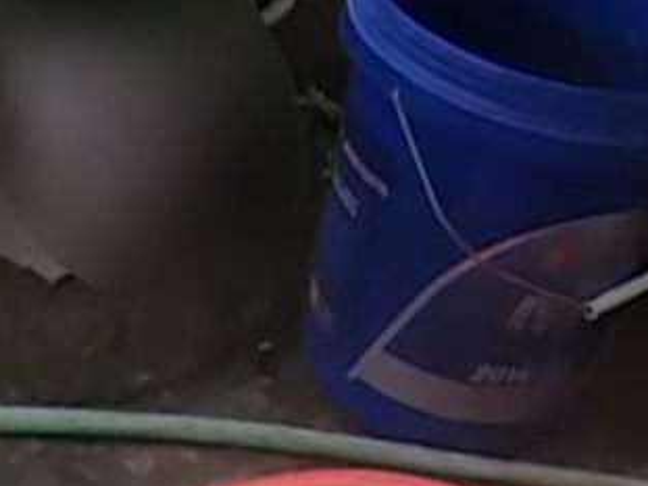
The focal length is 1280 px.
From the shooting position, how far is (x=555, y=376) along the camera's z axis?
3.414ft

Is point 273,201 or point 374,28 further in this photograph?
point 273,201

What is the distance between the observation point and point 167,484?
3.380 ft

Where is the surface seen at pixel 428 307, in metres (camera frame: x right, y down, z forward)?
(0.080, 0.050, 0.990)

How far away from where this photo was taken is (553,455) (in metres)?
1.087

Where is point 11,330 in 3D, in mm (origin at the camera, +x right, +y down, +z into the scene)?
(-278, 78, 1151)

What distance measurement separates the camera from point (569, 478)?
3.474 ft

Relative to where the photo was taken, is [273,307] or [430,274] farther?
[273,307]

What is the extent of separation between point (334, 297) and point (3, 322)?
0.304m

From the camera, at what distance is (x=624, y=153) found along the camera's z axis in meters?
0.883

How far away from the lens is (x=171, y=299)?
1.282 metres

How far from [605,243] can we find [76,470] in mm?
459

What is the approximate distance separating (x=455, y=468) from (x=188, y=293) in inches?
13.28

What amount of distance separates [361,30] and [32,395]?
0.430 m

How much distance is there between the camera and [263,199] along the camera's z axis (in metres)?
1.185

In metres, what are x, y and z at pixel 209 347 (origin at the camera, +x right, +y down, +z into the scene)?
(-0.115, 0.105, 1.298)

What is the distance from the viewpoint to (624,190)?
90.7 centimetres

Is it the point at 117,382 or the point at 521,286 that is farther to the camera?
the point at 117,382

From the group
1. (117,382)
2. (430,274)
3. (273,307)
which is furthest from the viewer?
(273,307)

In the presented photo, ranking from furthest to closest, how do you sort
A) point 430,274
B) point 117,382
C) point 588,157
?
point 117,382 > point 430,274 > point 588,157

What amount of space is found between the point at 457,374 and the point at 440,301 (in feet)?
0.319

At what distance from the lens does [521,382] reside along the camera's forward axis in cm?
104.8

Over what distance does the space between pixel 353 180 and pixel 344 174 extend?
2.1 centimetres
